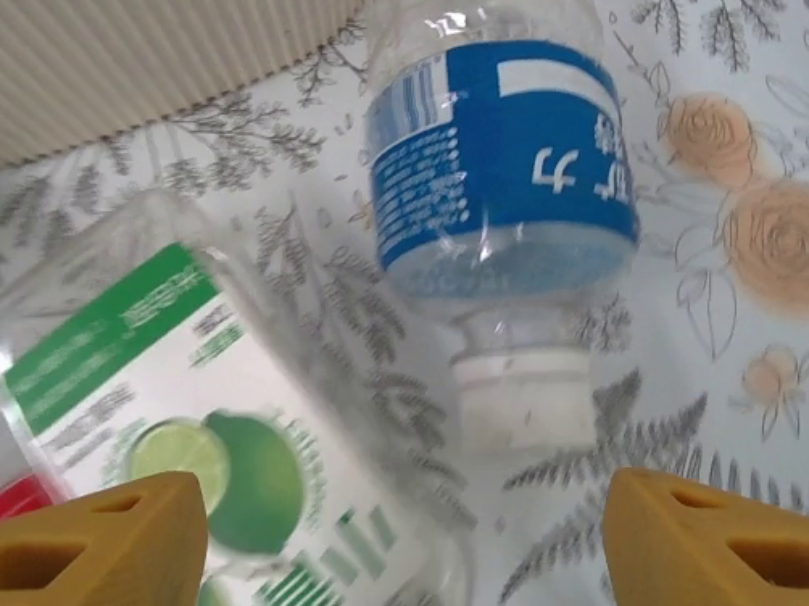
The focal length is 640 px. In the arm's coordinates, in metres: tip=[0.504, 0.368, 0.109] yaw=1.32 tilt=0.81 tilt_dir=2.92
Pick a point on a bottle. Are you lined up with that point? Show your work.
Bottle: at (505, 211)
Spot straight below the gripper: (410, 501)
Offset right in the picture ~ 0.020 m
Offset up in the picture ~ 0.056 m
Picture right, in the arm's axes = (cos(yaw), sin(yaw)) = (cos(1.32), sin(1.32)) = (0.248, 0.969)
Picture up, in the arm's axes = (-sin(yaw), cos(yaw)) = (-0.969, 0.248)
Move = offset right * picture right + offset up * picture up = 0.020 * (0.248, 0.969) + 0.056 * (-0.969, 0.248) = (-0.049, 0.033) m
Goal = tip + move = (0.504, 0.368) + (-0.049, 0.033) = (0.455, 0.401) m
Distance to move = sqrt((-0.049)**2 + 0.033**2) = 0.059 m
Lined up (within 0.02 m)? 0.059 >= 0.02, so no
